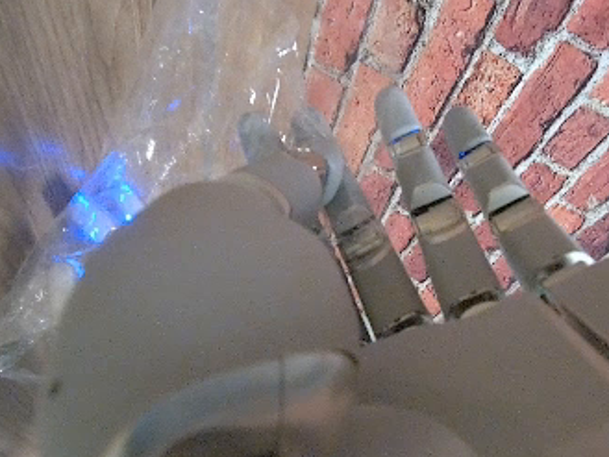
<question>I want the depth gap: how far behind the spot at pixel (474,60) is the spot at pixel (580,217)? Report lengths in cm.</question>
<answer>8.5</answer>
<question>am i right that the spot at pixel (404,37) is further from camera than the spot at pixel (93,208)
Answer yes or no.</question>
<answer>yes</answer>
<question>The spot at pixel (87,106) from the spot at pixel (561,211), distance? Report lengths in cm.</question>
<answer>62.6</answer>
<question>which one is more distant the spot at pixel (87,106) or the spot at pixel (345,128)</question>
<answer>spot at pixel (345,128)</answer>
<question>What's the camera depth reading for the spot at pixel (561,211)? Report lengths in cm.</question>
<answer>59.3</answer>
